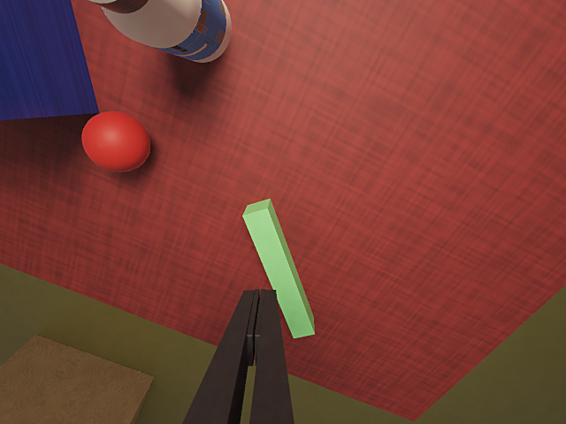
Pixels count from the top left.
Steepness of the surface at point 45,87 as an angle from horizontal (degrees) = 90
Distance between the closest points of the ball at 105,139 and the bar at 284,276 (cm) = 8.3
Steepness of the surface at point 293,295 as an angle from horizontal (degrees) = 0
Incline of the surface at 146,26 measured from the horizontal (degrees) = 66
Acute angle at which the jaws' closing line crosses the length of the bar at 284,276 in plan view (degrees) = 72
